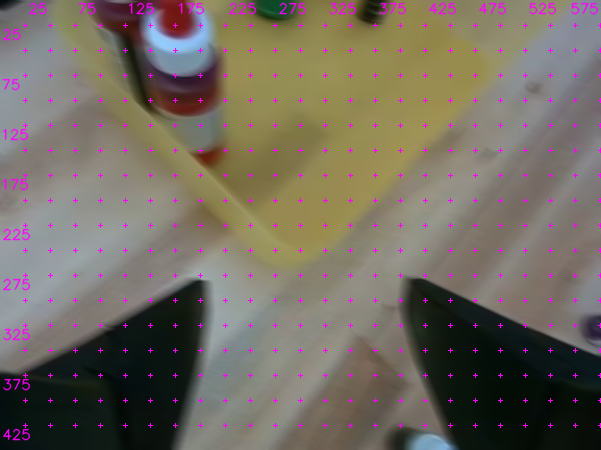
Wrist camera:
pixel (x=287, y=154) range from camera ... 260 millimeters.
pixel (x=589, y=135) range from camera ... 309 millimeters.
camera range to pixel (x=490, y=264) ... 259 millimeters.
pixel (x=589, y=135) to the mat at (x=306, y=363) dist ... 266 millimeters.
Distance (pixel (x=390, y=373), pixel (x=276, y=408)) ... 65 millimeters.
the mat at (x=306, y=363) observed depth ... 219 millimeters.
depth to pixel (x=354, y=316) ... 232 millimeters.
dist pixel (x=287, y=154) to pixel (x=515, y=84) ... 188 millimeters.
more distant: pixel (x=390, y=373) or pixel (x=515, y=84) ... Pixel (x=515, y=84).
